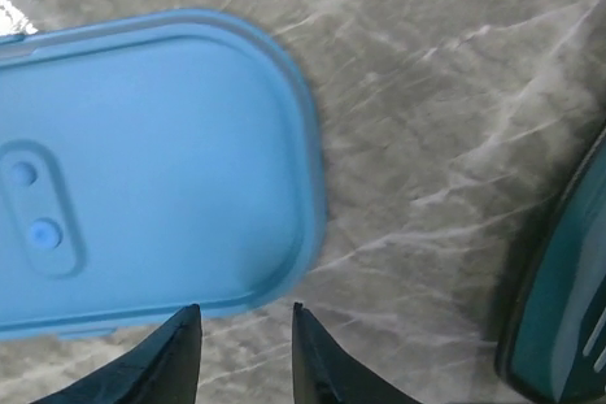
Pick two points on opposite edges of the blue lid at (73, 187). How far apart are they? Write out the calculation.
Physical size: about 10.4 cm
Opposite edges: (52, 32), (94, 333)
Size in the image = sqrt((94 - 52)^2 + (333 - 32)^2) = 304 px
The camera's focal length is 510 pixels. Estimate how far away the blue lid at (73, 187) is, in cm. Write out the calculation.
Distance from the camera = focal length * physical size / size in the image = 510 * 10.4 / 304 = 17.4 cm
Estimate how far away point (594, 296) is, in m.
0.16
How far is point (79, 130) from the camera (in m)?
0.16
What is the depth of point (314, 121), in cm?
16.0
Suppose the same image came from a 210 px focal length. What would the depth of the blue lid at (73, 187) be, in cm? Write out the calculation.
Distance from the camera = focal length * physical size / size in the image = 210 * 10.4 / 304 = 7.2 cm
